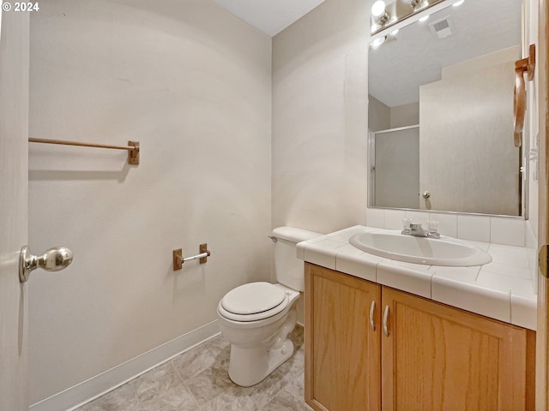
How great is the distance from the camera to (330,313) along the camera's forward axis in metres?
0.99

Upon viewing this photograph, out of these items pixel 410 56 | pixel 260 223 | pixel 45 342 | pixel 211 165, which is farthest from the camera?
pixel 260 223

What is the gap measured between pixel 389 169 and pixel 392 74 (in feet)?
1.84

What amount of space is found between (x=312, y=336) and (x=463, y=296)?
0.66m

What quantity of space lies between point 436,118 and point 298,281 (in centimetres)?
124

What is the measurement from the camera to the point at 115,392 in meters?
1.25

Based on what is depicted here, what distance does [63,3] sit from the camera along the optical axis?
3.58ft

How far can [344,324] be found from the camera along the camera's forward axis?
947 mm

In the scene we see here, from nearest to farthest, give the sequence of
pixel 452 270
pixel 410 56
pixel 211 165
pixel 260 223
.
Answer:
pixel 452 270 → pixel 410 56 → pixel 211 165 → pixel 260 223

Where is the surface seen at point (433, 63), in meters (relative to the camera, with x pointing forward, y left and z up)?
(1.21, -0.83, 0.74)

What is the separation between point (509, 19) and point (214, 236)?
1924 mm

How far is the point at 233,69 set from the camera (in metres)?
1.76

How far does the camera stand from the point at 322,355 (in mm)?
1043

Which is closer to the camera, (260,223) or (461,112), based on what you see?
(461,112)

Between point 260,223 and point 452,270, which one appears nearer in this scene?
point 452,270

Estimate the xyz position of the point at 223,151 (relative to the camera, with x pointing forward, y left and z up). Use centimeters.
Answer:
(173, 38, 40)

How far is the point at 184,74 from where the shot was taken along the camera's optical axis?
1.50 m

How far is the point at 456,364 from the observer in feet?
2.20

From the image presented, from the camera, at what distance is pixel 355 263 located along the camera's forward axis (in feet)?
2.86

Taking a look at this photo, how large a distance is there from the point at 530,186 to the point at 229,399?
1669mm

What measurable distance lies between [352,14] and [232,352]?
2.21 metres

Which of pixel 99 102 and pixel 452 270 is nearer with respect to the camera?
pixel 452 270

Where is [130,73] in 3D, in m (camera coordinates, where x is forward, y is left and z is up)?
(1.30, 0.80, 0.74)
